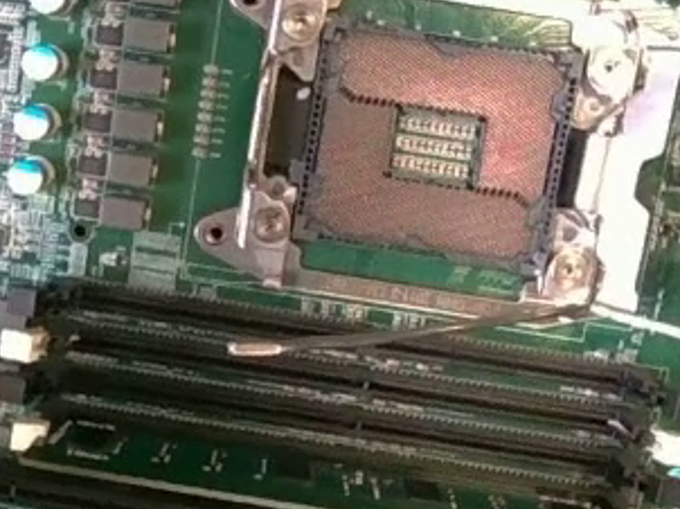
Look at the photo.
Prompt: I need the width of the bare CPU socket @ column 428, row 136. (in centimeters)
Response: around 5.9 centimeters

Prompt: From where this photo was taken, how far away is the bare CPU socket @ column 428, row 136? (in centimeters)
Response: around 20.8 centimeters

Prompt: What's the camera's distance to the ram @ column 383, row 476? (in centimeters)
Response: around 20.9 centimeters

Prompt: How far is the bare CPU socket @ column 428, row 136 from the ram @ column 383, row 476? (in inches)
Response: around 3.2 inches

